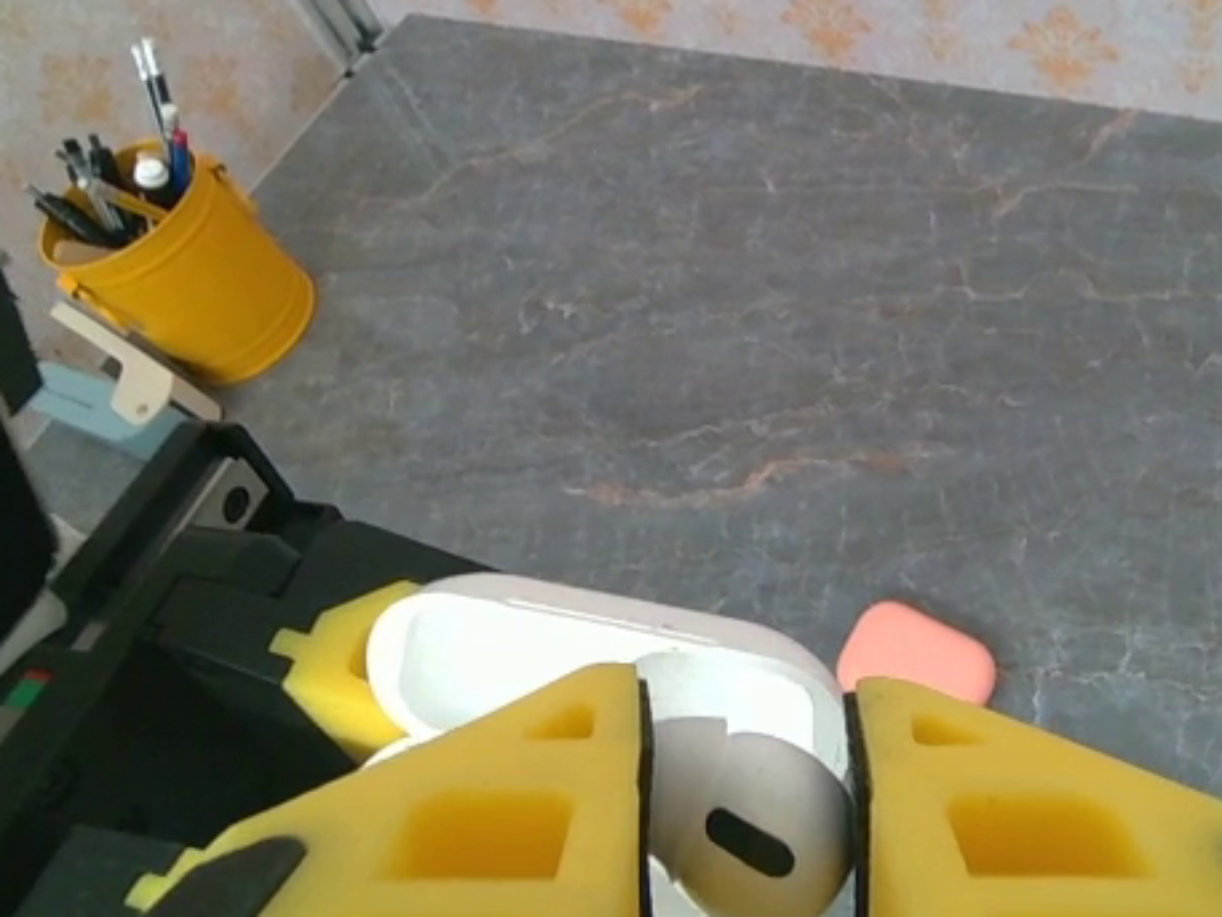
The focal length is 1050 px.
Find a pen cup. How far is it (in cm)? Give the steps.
Position in the image: (207, 287)
Endpoints: (117, 325), (255, 218)
Span in the image = sqrt((255 - 117)**2 + (325 - 218)**2) = 175 px
Physical span ~ 9.3 cm
Distance = focal length * physical span / span in the image = 1050 * 9.3 / 175 = 55.8 cm
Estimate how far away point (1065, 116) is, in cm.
59.1
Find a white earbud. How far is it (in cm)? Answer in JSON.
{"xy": [747, 811], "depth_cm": 8.6}
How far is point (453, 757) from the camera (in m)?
0.074
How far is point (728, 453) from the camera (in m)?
0.514
